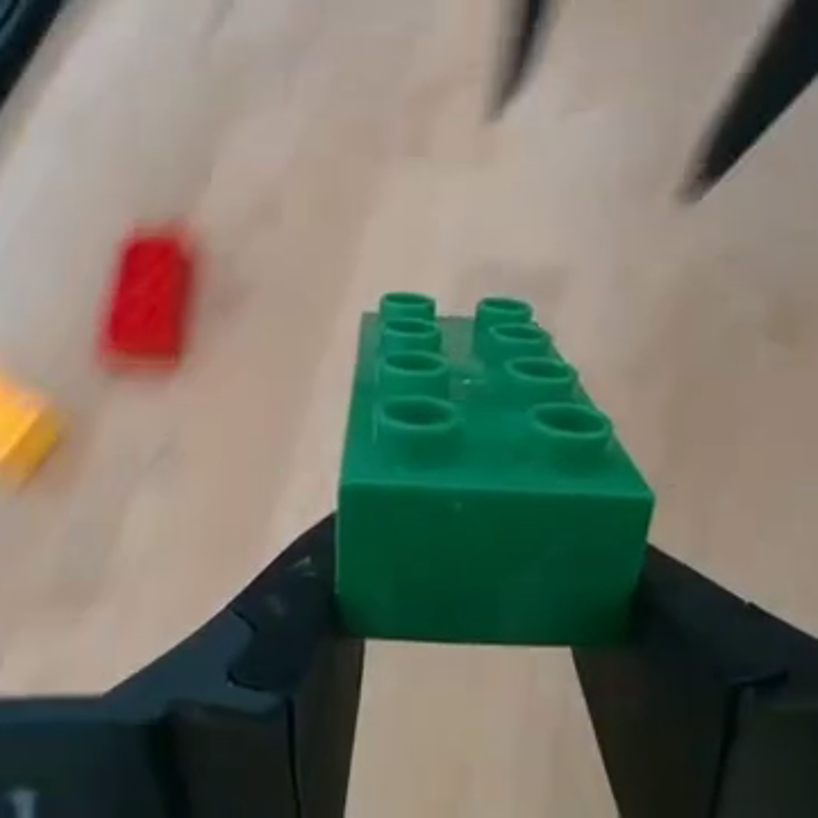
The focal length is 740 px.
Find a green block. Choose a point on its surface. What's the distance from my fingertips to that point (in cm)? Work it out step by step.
Where the fingertips would meet: at (467, 544), depth ~ 11.0 cm
Green block: at (496, 476), depth ~ 7.4 cm
Ahead = object depth - fingertip depth = 7.4 - 11.0 = -3.6 cm
Right of the fingertips ~ 0.0 cm
Down from the fingertips ~ -1.3 cm
Distance = sqrt(ahead**2 + right**2 + down**2) = sqrt((-3.6)**2 + 0.0**2 + (-1.3)**2) = 3.8 cm
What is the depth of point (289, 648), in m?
0.064
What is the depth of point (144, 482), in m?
0.312
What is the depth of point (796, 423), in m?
0.265
